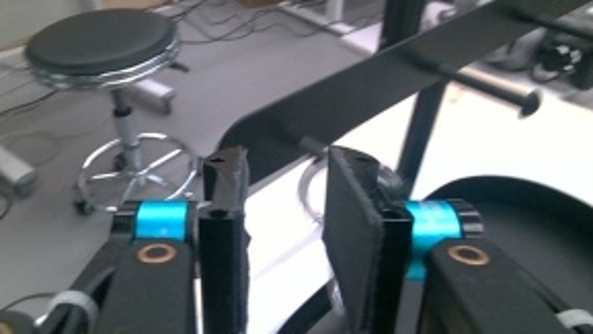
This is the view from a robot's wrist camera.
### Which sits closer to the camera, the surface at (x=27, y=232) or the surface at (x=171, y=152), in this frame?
The surface at (x=27, y=232) is in front.

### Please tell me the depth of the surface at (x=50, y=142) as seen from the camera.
The camera is 1.43m from the surface at (x=50, y=142).

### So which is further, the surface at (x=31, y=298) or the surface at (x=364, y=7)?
Looks like the surface at (x=364, y=7).

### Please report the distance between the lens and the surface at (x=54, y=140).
Approximately 1.44m.

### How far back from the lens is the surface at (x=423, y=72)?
Roughly 0.19m.

